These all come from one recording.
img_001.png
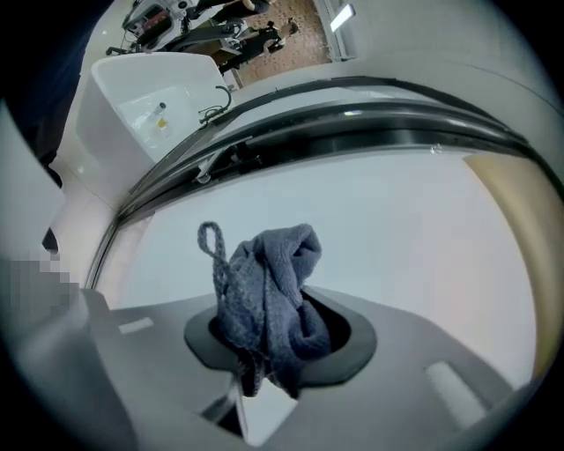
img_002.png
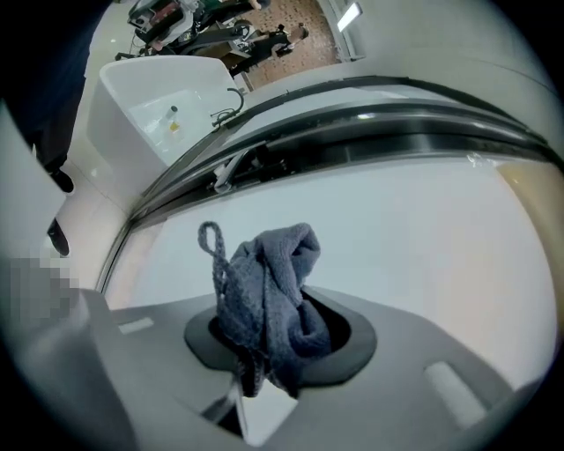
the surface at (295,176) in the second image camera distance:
0.219 metres
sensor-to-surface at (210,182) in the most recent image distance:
0.320 metres
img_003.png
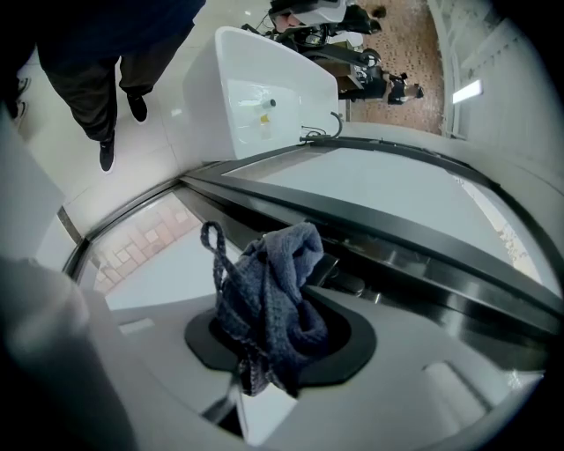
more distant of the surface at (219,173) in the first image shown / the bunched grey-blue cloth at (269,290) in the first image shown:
the surface at (219,173) in the first image shown
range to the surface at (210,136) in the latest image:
0.664 metres
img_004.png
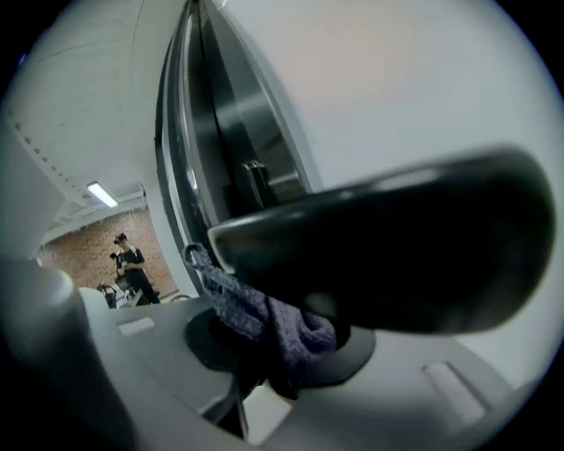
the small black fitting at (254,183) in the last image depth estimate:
0.099 metres
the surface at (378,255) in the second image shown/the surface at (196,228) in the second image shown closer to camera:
the surface at (378,255) in the second image shown
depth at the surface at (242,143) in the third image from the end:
0.286 metres
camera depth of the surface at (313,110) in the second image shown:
0.242 metres
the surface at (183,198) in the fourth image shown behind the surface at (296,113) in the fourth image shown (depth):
0.054 metres
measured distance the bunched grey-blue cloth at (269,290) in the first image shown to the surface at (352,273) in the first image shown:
0.076 metres
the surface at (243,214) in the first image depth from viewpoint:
0.200 metres
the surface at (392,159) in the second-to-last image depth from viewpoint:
0.851 metres
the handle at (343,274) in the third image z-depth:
0.177 metres
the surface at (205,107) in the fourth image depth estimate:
0.111 metres
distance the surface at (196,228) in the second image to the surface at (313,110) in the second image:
0.361 metres
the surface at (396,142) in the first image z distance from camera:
0.172 metres
